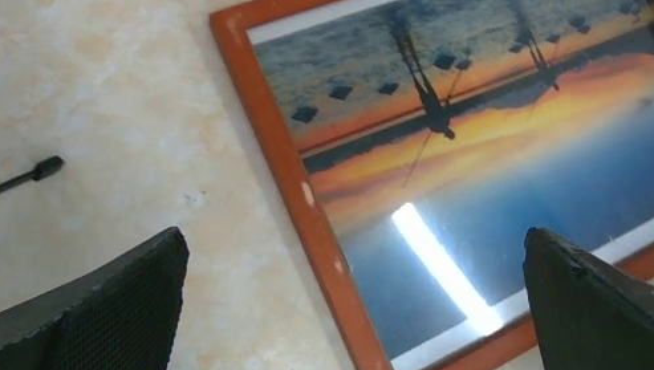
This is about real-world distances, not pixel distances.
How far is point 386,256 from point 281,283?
0.083 m

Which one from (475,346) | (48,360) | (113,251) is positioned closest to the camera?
(48,360)

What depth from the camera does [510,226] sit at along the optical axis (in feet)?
1.547

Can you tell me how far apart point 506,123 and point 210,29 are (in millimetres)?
260

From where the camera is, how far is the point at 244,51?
0.449 meters

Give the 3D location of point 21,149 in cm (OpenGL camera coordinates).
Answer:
(-21.5, 2.6, -41.4)

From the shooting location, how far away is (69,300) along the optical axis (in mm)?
100

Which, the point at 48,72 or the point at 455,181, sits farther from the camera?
the point at 455,181

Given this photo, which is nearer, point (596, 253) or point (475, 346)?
point (475, 346)

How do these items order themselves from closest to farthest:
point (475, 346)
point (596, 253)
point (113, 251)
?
point (113, 251), point (475, 346), point (596, 253)

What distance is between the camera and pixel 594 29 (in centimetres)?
52.7

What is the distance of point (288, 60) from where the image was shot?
46.0cm

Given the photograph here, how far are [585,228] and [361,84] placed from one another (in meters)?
0.230

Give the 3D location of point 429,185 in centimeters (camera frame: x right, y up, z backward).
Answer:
(8.4, 0.0, -46.5)

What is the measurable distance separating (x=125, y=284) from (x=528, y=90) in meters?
0.457

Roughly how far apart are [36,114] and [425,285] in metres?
0.315

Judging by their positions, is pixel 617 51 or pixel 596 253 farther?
pixel 617 51

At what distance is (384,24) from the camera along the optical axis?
48.3 centimetres

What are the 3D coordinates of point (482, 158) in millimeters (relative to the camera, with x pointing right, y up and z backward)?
(132, 22, -478)

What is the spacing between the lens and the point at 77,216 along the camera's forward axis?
0.413 m

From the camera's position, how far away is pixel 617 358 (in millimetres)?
93

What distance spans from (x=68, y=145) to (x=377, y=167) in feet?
0.755

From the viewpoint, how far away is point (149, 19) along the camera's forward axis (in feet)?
1.470
